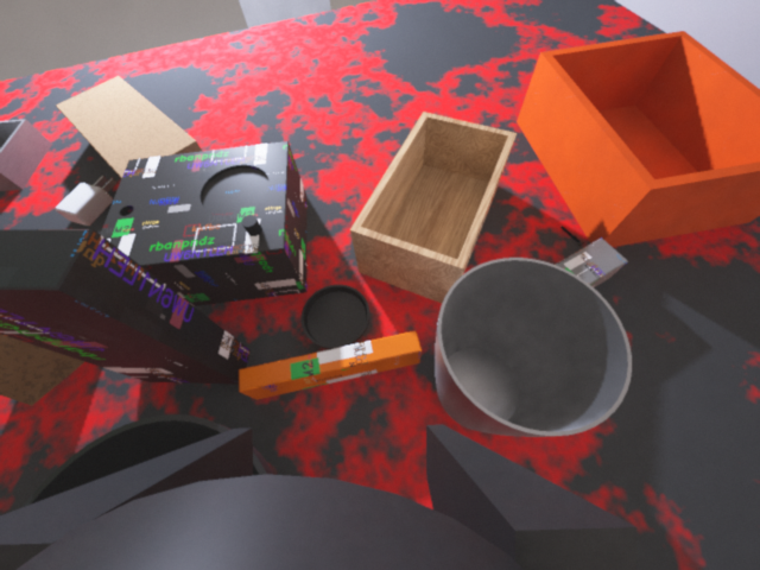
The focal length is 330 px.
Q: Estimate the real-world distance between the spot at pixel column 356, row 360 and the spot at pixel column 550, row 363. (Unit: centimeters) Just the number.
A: 12.2
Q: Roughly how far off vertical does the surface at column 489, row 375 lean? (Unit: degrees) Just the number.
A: 90
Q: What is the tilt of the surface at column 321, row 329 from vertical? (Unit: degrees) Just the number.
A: 90
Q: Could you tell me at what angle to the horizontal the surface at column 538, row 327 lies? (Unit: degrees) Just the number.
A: 84
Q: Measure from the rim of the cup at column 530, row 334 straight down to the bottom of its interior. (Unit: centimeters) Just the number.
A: 10.8
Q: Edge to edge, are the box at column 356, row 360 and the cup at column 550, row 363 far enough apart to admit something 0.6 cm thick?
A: Yes.
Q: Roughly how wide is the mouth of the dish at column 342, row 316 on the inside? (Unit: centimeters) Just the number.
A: 5.2
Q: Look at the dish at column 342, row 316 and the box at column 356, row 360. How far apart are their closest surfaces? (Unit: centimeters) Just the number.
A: 0.8
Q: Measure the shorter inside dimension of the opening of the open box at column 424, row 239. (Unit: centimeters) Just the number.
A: 7.5
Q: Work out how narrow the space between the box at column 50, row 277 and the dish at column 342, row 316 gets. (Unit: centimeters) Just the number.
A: 4.5
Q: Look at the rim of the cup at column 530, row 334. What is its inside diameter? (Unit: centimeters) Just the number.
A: 7.8
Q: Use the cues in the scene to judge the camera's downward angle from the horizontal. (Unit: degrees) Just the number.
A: 61
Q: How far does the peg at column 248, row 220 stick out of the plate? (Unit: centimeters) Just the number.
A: 1.1
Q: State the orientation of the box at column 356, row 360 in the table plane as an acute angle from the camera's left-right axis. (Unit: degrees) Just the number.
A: 12
